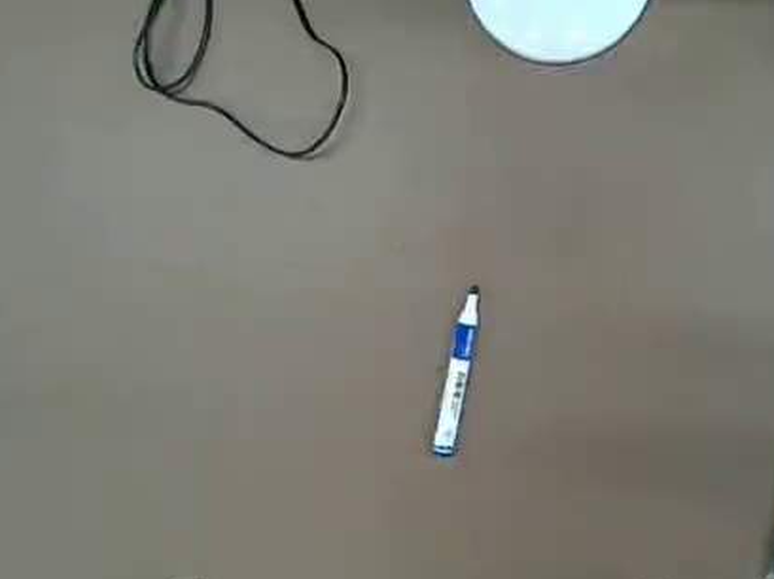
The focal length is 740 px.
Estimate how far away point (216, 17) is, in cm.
55.3
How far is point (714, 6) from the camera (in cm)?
53.9
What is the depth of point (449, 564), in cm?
60.2
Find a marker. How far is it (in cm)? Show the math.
Location: (468, 320)
Opposite edges: (442, 454), (473, 287)
Span in pixels = √((473 − 442)² + (454 − 287)²) = 170 px
Physical span ≈ 13.3 cm
Depth = focal length × physical span / span in pixels = 740 × 13.3 / 170 = 57.9 cm
